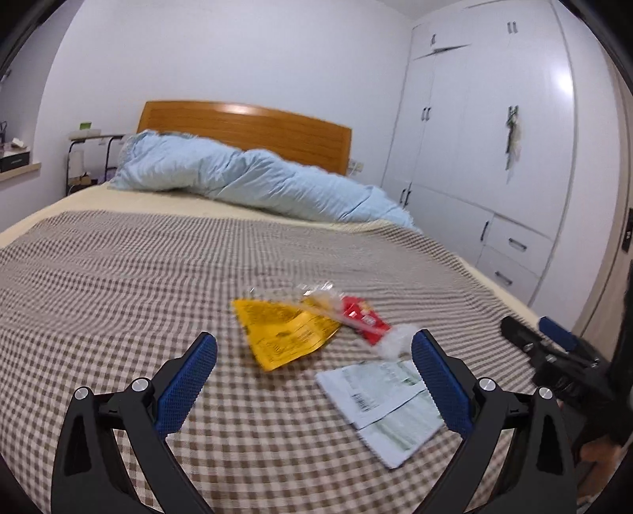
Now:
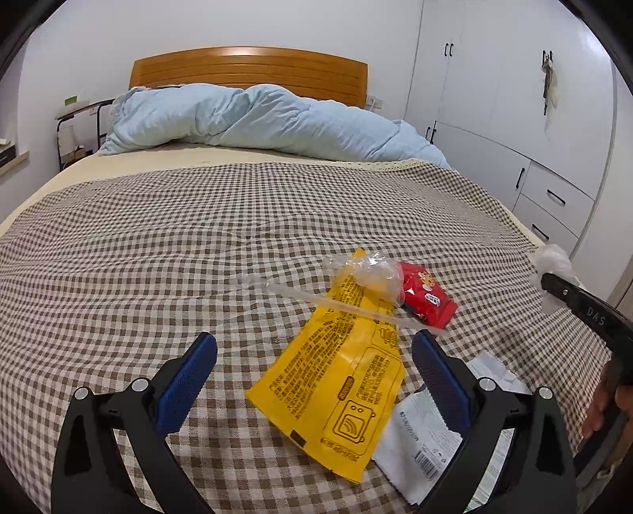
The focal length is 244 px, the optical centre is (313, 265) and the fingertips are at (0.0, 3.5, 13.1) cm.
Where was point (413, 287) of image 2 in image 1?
[353, 312]
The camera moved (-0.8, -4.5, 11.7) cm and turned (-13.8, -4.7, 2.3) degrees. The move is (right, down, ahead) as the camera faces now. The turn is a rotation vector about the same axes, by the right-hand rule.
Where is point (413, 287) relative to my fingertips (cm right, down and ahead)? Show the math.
In image 1: (353, 312)
Lens distortion: small
Corrected for the turn = (353, 312) rotated by (13.8, 4.7, -2.3) degrees = (374, 251)
Shift in x = 374 - 413 = -39 px
Pixels from centre = 374 - 313 = 61 px
Depth = (focal length * move right - pixels from centre * move ahead) / shift = (244 * (-0.8) - 61 * 11.7) / (-39) = (-195.2 - 713.7) / (-39) = -908.9 / (-39) = 23.3 cm
Right of the camera: about 10.2 cm
Down from the camera: about 2.2 cm
From the fingertips = (right, down, depth) - fingertips = (10.2, 2.2, 23.3) - (0.0, 3.5, 13.1) = (10.2, -1.3, 10.2) cm
Between the fingers? no
